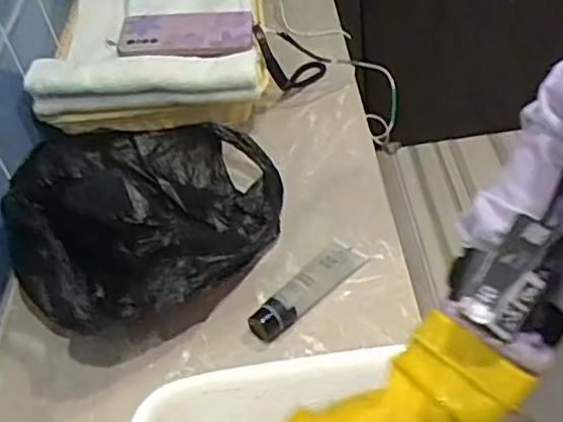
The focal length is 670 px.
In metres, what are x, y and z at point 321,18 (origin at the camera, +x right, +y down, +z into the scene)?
(0.073, -0.346, 1.196)

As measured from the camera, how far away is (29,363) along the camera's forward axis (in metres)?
0.631

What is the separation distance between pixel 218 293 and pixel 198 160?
0.180 m

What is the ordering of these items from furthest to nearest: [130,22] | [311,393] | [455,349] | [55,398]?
1. [130,22]
2. [55,398]
3. [311,393]
4. [455,349]

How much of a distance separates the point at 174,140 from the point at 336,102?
0.782 ft

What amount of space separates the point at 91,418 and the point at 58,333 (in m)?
0.099

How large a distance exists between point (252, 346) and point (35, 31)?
21.84 inches

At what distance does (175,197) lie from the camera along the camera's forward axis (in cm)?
75.2

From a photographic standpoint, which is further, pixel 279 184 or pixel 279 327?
pixel 279 184

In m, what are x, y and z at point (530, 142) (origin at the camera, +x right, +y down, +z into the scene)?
(0.152, -0.042, 0.403)

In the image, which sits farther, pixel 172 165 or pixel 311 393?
pixel 172 165

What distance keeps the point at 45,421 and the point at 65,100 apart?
0.364 m

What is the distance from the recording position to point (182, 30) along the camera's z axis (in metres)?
0.797

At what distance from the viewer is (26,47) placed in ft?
3.028

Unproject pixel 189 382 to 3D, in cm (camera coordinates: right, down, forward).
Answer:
(-7.1, 13.3, 52.1)

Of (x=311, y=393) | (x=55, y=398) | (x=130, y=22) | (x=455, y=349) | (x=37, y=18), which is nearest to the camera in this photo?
(x=455, y=349)

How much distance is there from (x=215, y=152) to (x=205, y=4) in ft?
1.111

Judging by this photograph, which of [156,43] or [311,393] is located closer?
[311,393]

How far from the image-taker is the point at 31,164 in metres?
0.652

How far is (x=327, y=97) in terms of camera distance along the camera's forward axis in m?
0.887

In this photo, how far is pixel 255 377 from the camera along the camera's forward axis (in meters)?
0.529

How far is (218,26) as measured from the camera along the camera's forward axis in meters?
0.792

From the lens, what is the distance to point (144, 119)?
81.1 centimetres
